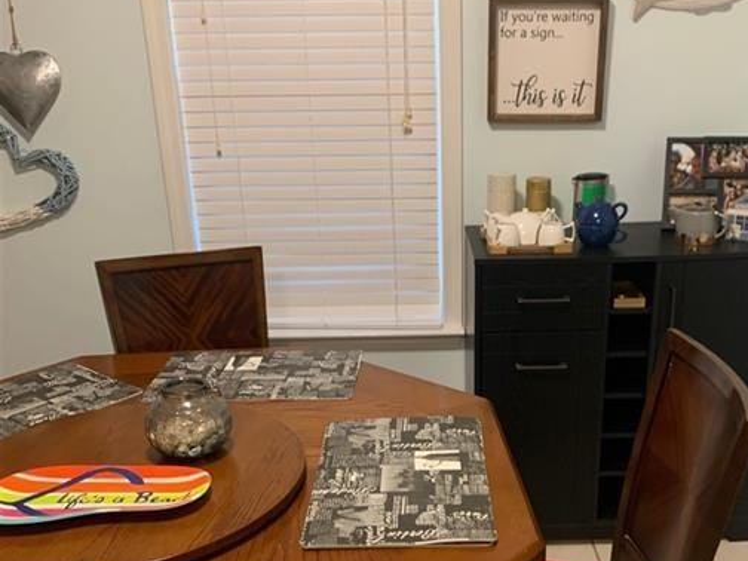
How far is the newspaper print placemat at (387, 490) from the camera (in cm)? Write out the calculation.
Edge pixels: (310, 490), (490, 489)
Physical size ≈ 30.2 cm
Apparent size = sqrt((490 - 310)^2 + (490 - 489)^2) = 180 px
Focal length ≈ 810 px
Distance from the camera = focal length * physical size / apparent size = 810 * 30.2 / 180 = 135.9 cm
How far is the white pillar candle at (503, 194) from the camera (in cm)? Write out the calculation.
Edge pixels: (501, 173), (501, 215)
Physical size ≈ 12.9 cm
Apparent size = 215 - 173 = 42 px
Distance from the camera = focal length * physical size / apparent size = 810 * 12.9 / 42 = 248.8 cm
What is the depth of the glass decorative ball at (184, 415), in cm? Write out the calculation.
Edge pixels: (146, 420), (231, 420)
Physical size ≈ 14.8 cm
Apparent size = 231 - 146 = 85 px
Distance from the camera = focal length * physical size / apparent size = 810 * 14.8 / 85 = 141.0 cm
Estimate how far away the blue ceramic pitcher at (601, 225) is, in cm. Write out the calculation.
Edge pixels: (575, 217), (625, 217)
Physical size ≈ 14.3 cm
Apparent size = 625 - 575 = 50 px
Distance from the camera = focal length * physical size / apparent size = 810 * 14.3 / 50 = 231.7 cm
